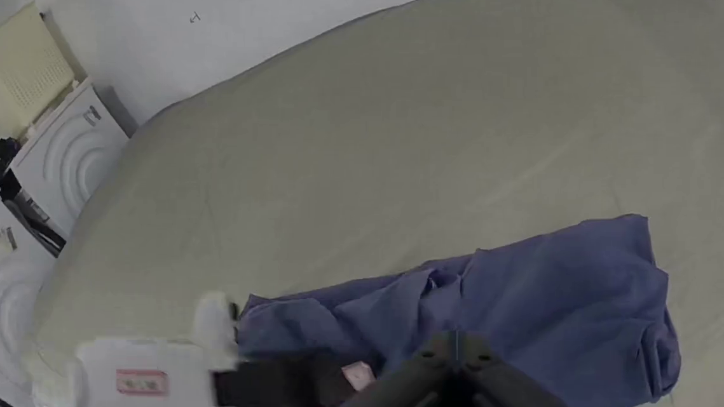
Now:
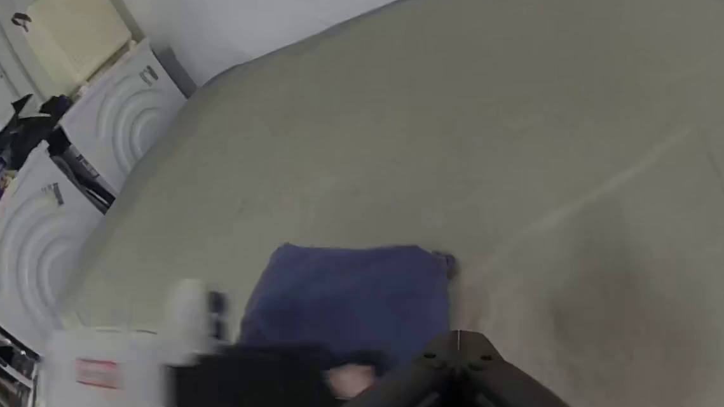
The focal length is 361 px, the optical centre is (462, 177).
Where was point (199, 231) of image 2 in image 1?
[152, 265]
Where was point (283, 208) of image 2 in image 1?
[227, 237]
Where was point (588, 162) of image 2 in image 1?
[490, 173]
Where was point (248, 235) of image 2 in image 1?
[197, 265]
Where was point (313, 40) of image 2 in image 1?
[249, 74]
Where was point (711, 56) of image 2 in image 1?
[610, 66]
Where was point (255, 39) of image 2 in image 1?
[194, 74]
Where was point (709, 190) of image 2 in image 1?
[600, 188]
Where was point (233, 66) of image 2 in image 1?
[174, 102]
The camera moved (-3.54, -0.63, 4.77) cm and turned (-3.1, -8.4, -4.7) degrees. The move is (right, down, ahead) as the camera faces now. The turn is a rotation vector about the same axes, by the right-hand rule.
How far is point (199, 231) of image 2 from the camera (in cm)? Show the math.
In image 1: (152, 265)
Lens distortion: too large to triangulate
Depth by eye: about 49.8 cm
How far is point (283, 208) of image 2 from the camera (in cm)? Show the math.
In image 1: (227, 237)
Lens distortion: too large to triangulate
Depth by eye: about 45.9 cm
